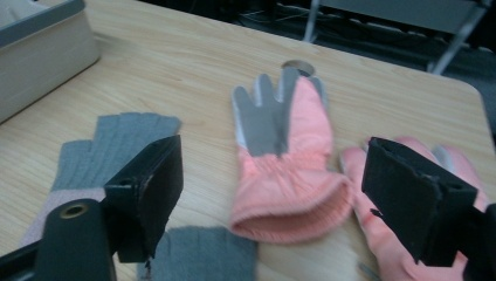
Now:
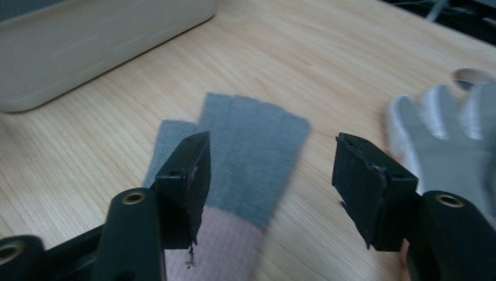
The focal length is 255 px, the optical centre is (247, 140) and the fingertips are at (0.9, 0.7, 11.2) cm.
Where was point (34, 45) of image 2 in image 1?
out of view
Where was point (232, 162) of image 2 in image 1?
[120, 157]
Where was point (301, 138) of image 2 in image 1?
[172, 130]
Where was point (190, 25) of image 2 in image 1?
[78, 69]
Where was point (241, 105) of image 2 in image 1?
[126, 119]
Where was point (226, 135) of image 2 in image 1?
[115, 141]
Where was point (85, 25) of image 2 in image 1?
out of view
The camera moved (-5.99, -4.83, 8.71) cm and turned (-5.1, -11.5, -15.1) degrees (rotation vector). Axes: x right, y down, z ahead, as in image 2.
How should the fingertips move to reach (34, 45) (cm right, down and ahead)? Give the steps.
In image 1: out of view, so can't triangulate
Depth by eye ≈ 18.6 cm
Right of the camera ≈ -15.7 cm
Down from the camera ≈ -7.0 cm
Offset = (right, down, depth) − fingertips = (-15.7, -7.0, 18.6) − (0.9, 0.7, 11.2) = (-16.6, -7.7, 7.4) cm
Would the fingertips close on that exact spot? no
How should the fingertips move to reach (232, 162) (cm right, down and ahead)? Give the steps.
In image 1: (120, 157)
Lens distortion: small
Without the rotation = (120, 157) rotated by (5.1, 11.5, 15.1) degrees = (181, 109)
Parallax in y = 109 − 162 = -53 px
Pixels from centre = 109 − 140 = -31 px
Depth = (focal length × move down − pixels from centre × move ahead) ÷ parallax = (255 × (-4.83) − (-31) × 8.71) ÷ (-53) = (-1231.65 − (-270.01)) ÷ (-53) = -961.64 ÷ (-53) = 18.1 cm
Right of the camera = (x − centre x) × depth ÷ focal length = (232 − 247) × 18.1 ÷ 255 = -1.1 cm
Down from the camera = (y − centre y) × depth ÷ focal length = (162 − 140) × 18.1 ÷ 255 = 1.6 cm
Offset = (right, down, depth) − fingertips = (-1.1, 1.6, 18.1) − (0.9, 0.7, 11.2) = (-2.0, 0.9, 6.9) cm
Would the fingertips close on that exact spot? no
